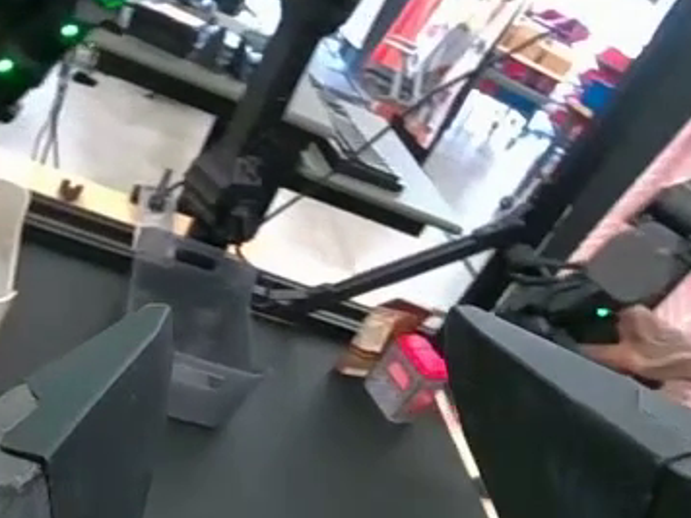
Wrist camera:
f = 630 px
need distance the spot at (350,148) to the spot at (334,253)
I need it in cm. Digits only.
25.0
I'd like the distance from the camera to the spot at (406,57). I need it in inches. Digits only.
144.5
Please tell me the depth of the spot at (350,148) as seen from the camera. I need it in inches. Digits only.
47.9
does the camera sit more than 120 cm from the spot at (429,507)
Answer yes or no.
No
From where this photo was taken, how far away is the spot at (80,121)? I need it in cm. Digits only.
282.0
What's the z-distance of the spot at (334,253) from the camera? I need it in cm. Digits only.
107.1
